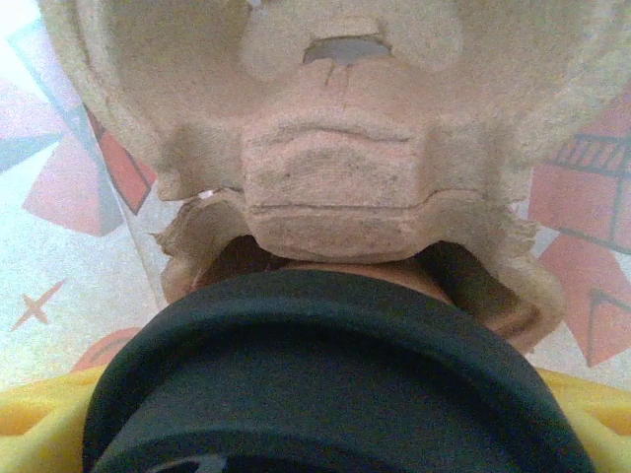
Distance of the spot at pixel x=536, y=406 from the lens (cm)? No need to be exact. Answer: about 6 cm
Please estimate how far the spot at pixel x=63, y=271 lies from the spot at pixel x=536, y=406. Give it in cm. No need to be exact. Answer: about 20 cm
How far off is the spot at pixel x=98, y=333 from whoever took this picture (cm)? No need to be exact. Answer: about 20 cm
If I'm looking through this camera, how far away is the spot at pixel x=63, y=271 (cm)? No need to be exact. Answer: about 18 cm
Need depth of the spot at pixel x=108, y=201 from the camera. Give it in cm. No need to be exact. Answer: about 16 cm
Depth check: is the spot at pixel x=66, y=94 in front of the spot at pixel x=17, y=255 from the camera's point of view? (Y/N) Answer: Y
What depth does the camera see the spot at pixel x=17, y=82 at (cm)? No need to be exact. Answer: about 13 cm
